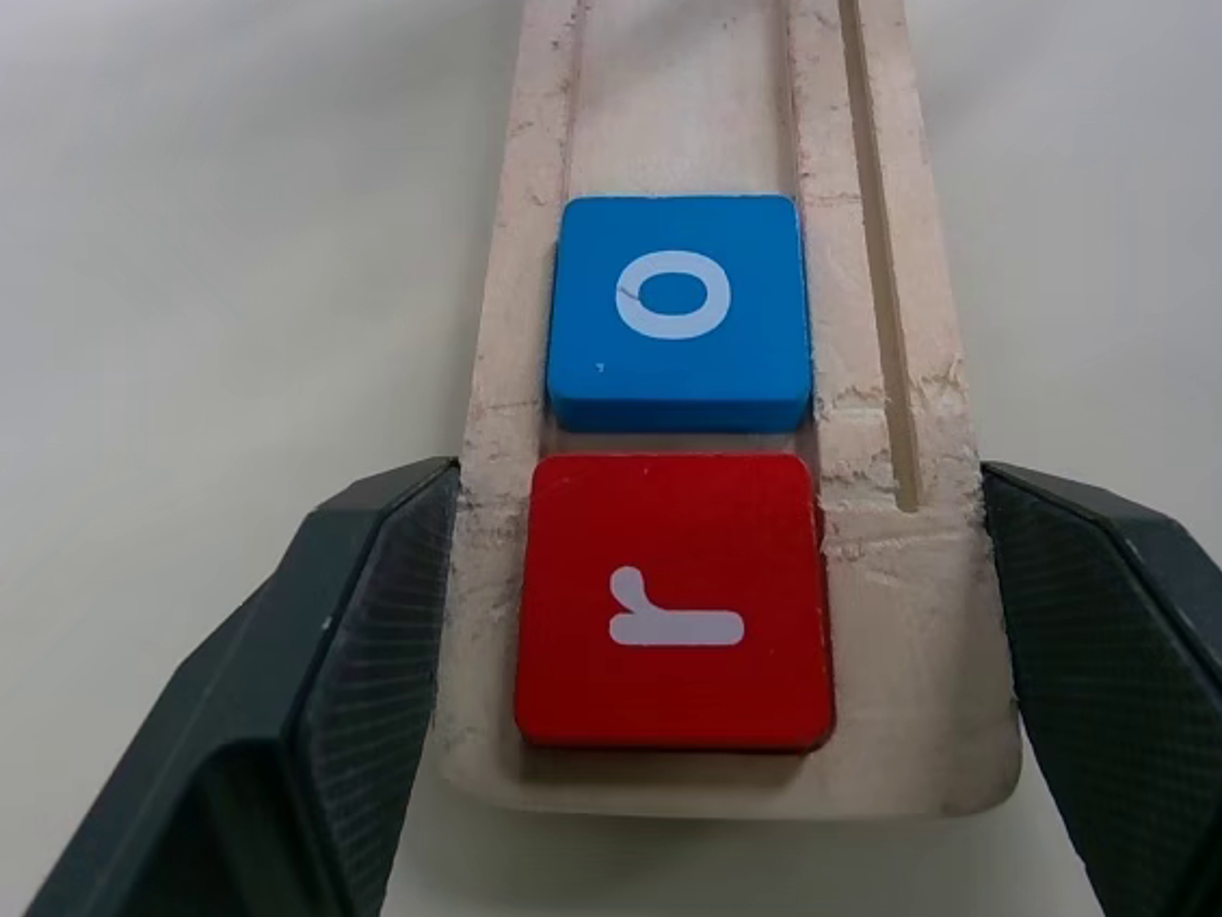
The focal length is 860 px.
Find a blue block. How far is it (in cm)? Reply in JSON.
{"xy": [680, 301], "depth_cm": 10.6}
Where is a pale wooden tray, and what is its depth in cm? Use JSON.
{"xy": [708, 52], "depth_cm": 13.7}
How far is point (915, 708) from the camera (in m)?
0.087
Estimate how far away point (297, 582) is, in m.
0.069
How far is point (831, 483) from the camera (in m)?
0.100
